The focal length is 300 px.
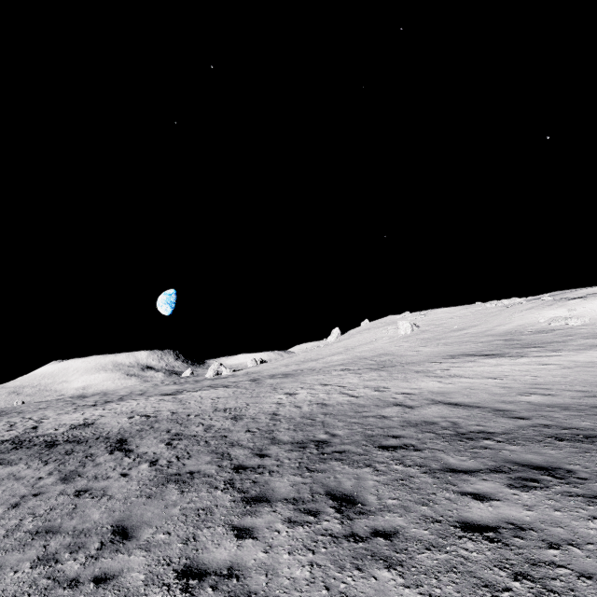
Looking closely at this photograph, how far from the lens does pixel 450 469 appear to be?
255 inches

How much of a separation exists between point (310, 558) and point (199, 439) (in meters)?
9.25

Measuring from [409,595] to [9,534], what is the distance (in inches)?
298

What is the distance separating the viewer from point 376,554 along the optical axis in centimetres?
407

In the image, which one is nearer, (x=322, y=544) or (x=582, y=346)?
(x=322, y=544)

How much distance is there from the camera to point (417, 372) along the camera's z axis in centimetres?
2161

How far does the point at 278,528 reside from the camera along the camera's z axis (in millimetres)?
5008

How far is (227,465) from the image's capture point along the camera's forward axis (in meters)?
8.51

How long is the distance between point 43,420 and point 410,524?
34.3 m

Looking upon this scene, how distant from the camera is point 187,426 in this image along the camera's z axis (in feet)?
50.0

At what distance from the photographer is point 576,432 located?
7.79m

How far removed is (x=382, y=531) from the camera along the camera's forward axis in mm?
4582

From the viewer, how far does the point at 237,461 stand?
28.9 feet

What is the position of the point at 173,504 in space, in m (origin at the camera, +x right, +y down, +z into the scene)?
(-2.69, 4.44, 6.44)

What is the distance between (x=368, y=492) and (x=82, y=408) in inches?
1550

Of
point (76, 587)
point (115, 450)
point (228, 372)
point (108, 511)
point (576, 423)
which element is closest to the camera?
point (76, 587)

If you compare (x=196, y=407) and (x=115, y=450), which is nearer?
(x=115, y=450)

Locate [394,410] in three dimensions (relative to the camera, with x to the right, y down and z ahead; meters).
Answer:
(4.08, 4.80, 12.75)

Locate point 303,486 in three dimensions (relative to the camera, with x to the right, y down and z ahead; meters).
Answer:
(0.11, 4.12, 6.54)

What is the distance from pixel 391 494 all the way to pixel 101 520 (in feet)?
19.2

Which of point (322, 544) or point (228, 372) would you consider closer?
point (322, 544)

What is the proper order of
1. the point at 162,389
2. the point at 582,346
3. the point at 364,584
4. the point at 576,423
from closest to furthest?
1. the point at 364,584
2. the point at 576,423
3. the point at 582,346
4. the point at 162,389

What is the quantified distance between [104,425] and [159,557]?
18126mm
